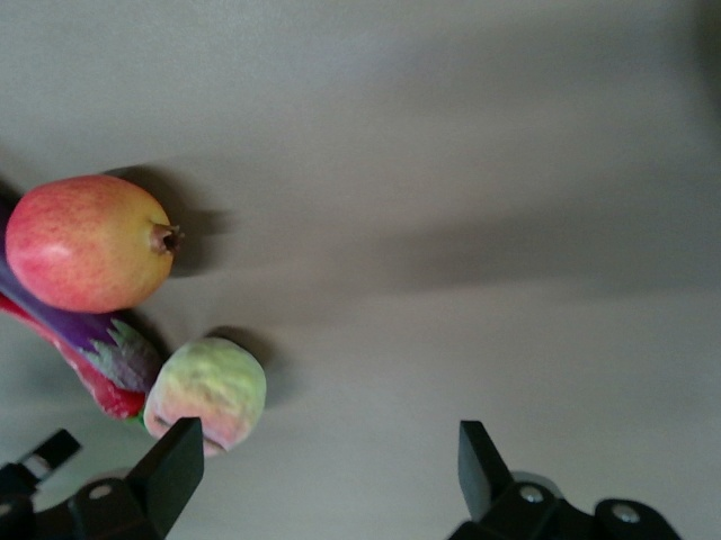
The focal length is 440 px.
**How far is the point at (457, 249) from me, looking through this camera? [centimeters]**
25.5 cm

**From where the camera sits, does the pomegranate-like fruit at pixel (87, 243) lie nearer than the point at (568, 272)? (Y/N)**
Y

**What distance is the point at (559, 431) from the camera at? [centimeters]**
31.9 cm

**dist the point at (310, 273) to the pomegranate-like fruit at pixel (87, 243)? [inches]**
4.8 in

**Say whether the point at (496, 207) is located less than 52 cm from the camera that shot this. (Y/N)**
Y

